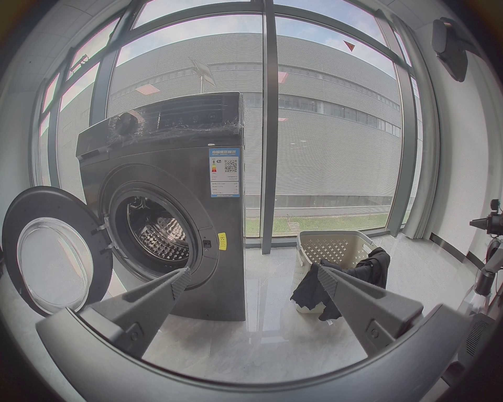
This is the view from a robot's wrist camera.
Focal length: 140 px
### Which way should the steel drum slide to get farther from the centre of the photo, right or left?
Left.

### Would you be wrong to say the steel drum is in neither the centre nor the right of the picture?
No.

